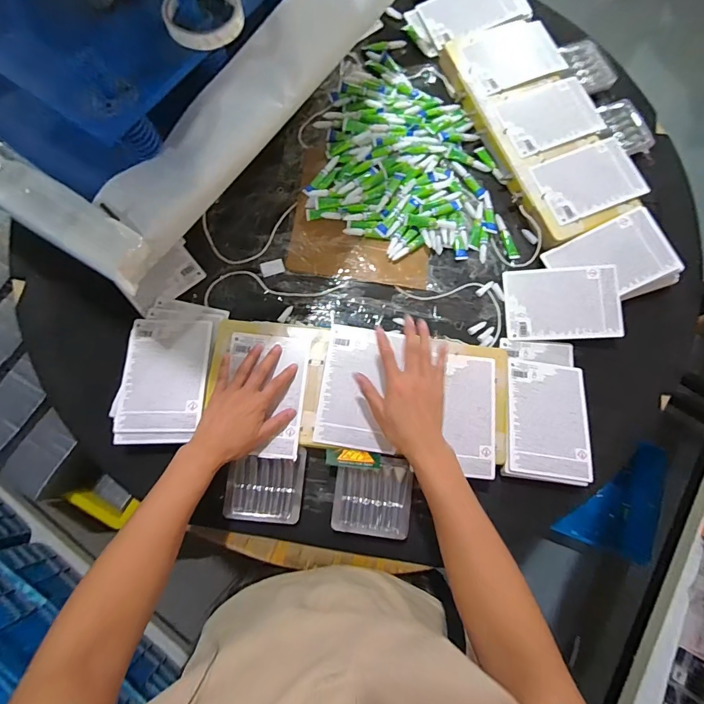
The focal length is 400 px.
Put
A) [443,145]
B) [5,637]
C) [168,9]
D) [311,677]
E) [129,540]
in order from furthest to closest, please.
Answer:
[443,145] → [5,637] → [168,9] → [129,540] → [311,677]

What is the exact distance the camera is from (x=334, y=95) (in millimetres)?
716

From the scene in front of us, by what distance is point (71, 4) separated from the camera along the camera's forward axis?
1.488 ft

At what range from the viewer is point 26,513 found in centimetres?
73.7

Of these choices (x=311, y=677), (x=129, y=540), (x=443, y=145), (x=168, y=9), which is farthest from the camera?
(x=443, y=145)

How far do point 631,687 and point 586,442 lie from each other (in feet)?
1.08

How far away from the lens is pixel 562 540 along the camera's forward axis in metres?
1.26

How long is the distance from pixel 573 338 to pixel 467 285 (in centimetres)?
18.0

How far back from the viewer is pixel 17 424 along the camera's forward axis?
27.46 inches

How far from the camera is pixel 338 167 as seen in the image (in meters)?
0.67

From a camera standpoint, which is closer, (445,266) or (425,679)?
(425,679)

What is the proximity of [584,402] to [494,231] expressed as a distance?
1.005 ft

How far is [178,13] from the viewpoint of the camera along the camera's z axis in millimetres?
458

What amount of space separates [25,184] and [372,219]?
1.510 ft

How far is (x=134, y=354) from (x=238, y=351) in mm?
155

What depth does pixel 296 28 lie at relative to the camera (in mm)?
515

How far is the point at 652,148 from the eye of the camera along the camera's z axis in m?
0.72

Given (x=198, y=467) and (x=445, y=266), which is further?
(x=445, y=266)

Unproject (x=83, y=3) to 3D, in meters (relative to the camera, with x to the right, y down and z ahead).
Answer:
(-0.311, -0.403, 0.461)

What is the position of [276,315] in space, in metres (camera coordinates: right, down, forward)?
(-0.119, -0.058, 0.629)

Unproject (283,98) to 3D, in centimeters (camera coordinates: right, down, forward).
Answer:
(-9.2, -34.0, 53.6)

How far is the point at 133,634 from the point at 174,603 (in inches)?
28.66

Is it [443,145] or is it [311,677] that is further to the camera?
[443,145]
